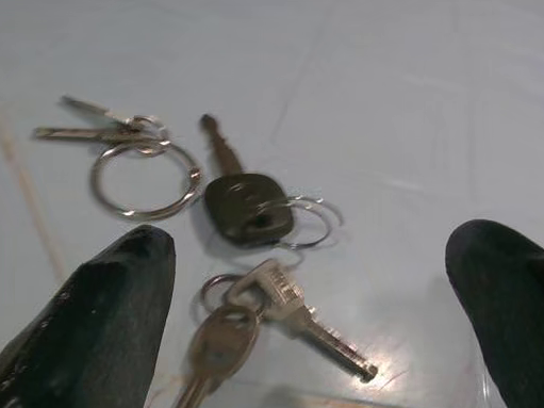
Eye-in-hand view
[request] Pixel (408, 244) and pixel (336, 347): which is further from the camera? Reply in plain English.
[reply] Pixel (408, 244) is farther.
[request] What depth does the camera see pixel (341, 15) at? No need to be exact. Reply in plain English.
[reply] I'd say 32 centimetres.
[request] Can you estimate how far pixel (226, 332) is from pixel (408, 244)? No need to be exact. Reply in plain English.
[reply] approx 9 centimetres
